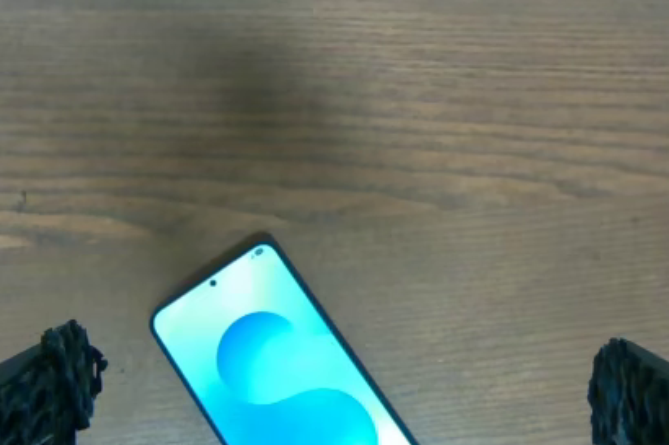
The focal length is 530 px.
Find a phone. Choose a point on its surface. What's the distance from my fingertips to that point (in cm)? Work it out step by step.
Where the fingertips would meet: at (338, 370), depth ≈ 9.5 cm
Phone: at (294, 405), depth ≈ 26.0 cm
Ahead = object depth − fingertip depth = 26.0 − 9.5 = 16.5 cm
Right of the fingertips ≈ -2.3 cm
Down from the fingertips ≈ 7.6 cm
Straight-line distance = √(ahead² + right² + down²) = √(16.5² + (-2.3)² + 7.6²) = 18.3 cm
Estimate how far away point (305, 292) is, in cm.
27.7
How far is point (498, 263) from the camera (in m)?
0.31
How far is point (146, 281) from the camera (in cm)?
27.5
